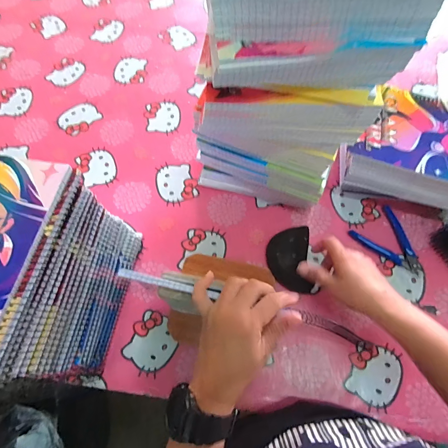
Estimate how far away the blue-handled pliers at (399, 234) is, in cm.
50.7
